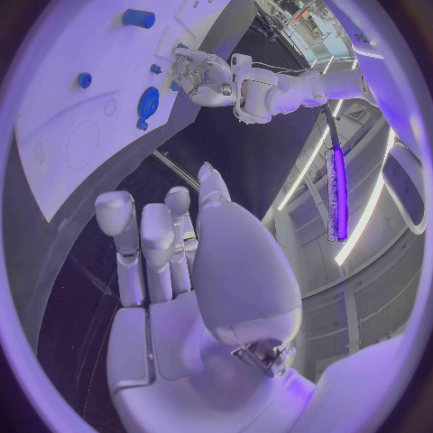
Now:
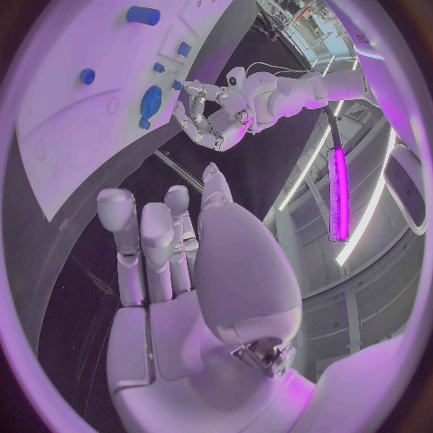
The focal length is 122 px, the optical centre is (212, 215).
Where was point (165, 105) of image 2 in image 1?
[163, 106]
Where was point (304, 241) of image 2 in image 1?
[303, 241]
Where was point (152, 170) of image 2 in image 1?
[150, 170]
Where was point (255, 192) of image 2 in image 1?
[254, 192]
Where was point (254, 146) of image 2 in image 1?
[253, 145]
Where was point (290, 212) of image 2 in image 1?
[289, 212]
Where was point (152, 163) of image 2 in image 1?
[151, 164]
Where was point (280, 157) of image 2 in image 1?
[279, 157]
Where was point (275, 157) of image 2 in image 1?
[274, 157]
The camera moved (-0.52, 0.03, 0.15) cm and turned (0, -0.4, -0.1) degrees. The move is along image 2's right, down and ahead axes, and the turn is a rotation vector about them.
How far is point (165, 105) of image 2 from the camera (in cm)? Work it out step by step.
In image 1: (163, 106)
Lens distortion: too large to triangulate
Depth ≈ 28.0 cm
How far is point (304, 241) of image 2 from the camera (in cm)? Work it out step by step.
In image 1: (303, 241)
Lens distortion: too large to triangulate
Depth ≈ 239.3 cm
